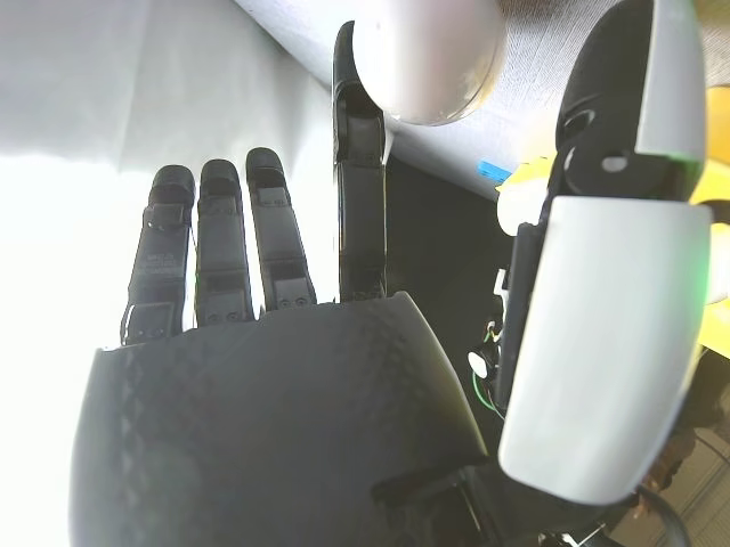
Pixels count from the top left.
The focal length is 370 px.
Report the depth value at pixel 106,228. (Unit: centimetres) 24.3 centimetres or so.
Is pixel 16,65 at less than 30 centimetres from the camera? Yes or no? yes
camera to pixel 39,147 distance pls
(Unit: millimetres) That's 187 millimetres.
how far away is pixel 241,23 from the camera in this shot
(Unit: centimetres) 25.8 centimetres.
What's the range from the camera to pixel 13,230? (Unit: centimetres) 19.7 centimetres or so.
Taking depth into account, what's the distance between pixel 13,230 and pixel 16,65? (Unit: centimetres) Roughly 8.9 centimetres in a straight line.
